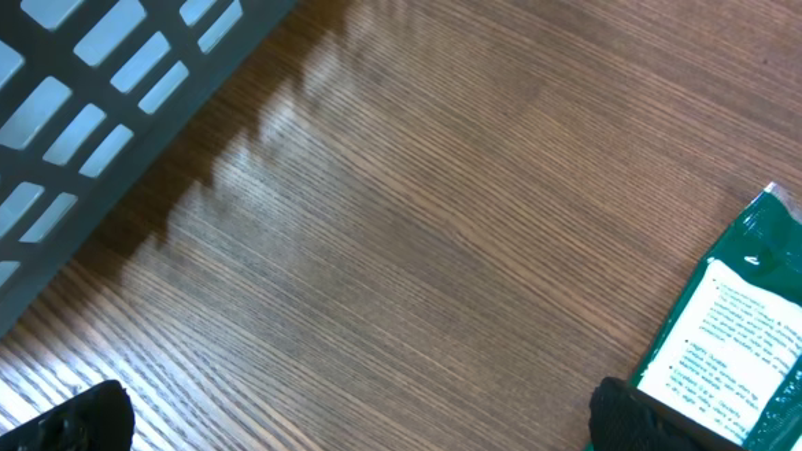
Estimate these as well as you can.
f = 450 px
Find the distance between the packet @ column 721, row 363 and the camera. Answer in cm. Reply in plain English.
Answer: Close to 20.4 cm.
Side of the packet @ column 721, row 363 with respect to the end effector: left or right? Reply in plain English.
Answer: Hmm, right.
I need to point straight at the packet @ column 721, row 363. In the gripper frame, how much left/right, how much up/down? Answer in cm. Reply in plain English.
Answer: Go 16.6 cm to the right and 6.6 cm down.
